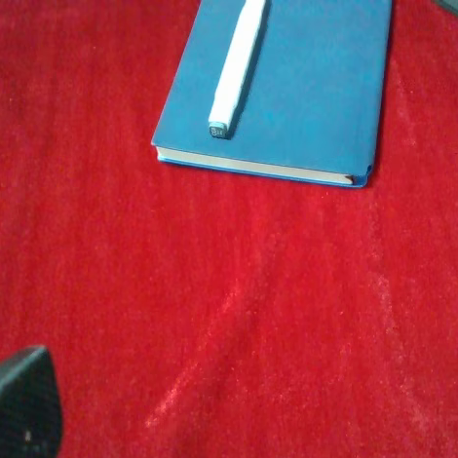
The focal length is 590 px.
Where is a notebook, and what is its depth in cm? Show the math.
Location: (306, 124)
Edge pixels: (176, 72), (381, 94)
Size in pixels = √((381 − 176)² + (94 − 72)²) = 206 px
True size ≈ 15.7 cm
Depth = focal length × true size / size in pixels = 590 × 15.7 / 206 = 45.0 cm
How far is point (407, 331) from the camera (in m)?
0.366
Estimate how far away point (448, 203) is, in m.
0.414
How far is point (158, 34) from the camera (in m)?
0.505
